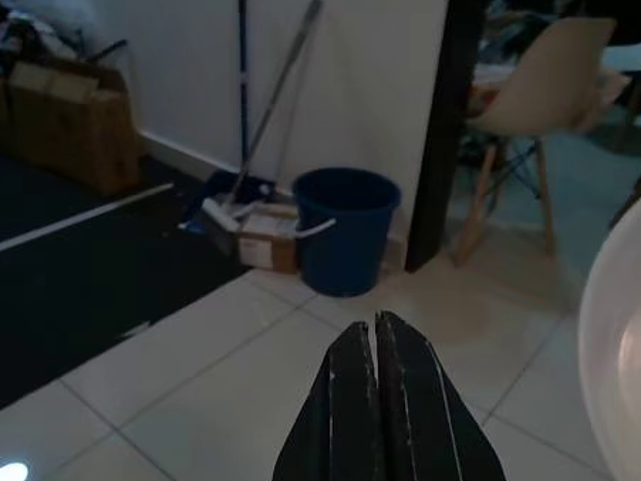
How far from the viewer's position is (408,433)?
75mm

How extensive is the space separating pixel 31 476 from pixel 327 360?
1.099 metres

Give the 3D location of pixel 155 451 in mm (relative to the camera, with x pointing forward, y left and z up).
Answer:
(1052, 301, -386)

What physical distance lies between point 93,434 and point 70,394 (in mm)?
126

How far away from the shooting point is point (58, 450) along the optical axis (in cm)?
104.6

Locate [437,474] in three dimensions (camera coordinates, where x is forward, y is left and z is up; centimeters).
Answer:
(6.9, -1.4, -2.8)

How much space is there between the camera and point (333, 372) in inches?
3.60

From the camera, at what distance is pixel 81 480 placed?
3.268ft

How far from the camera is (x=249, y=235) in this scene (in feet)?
5.068

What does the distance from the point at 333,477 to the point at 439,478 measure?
0.013 meters

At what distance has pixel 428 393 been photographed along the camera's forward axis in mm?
84

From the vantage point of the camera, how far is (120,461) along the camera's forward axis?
3.382ft

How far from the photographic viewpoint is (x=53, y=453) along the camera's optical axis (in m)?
1.039

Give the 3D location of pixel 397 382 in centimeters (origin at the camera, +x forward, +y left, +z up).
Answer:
(8.5, -1.1, -2.1)

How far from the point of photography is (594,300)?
17.0 centimetres
